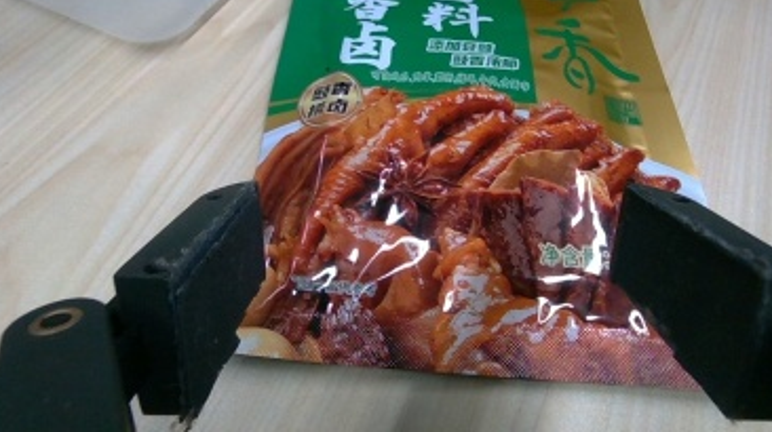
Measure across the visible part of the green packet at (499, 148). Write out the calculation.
Actual span ≈ 15.7 cm
Edges: (265, 135), (690, 159)
Span in pixels = √((690 − 265)² + (159 − 135)²) = 426 px
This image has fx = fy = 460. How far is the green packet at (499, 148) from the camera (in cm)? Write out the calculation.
Depth = focal length × actual span / span in pixels = 460 × 15.7 / 426 = 17.0 cm
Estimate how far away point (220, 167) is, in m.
0.17
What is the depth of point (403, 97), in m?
0.17
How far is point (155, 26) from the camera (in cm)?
18.4
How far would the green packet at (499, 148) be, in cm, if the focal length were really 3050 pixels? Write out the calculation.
Depth = focal length × actual span / span in pixels = 3050 × 15.7 / 426 = 112.4 cm
